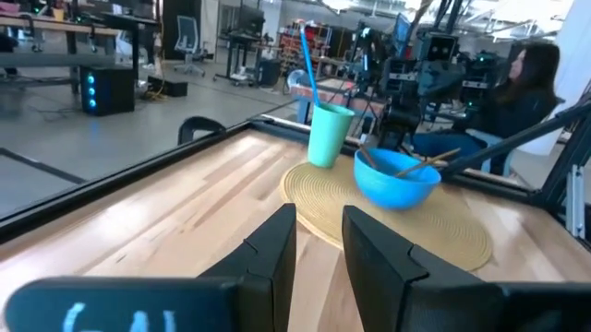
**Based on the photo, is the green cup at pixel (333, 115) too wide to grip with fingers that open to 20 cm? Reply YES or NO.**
NO

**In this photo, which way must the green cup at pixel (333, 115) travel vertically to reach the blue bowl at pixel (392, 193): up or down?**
down

